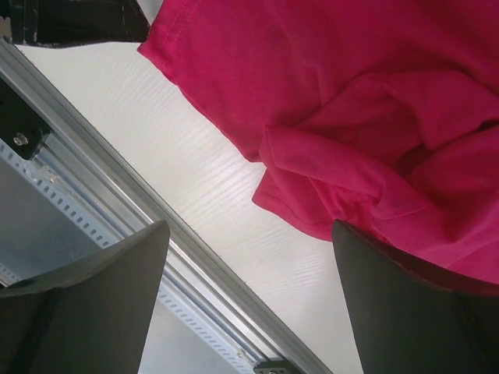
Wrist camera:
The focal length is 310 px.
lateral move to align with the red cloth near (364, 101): 6.9 centimeters to the right.
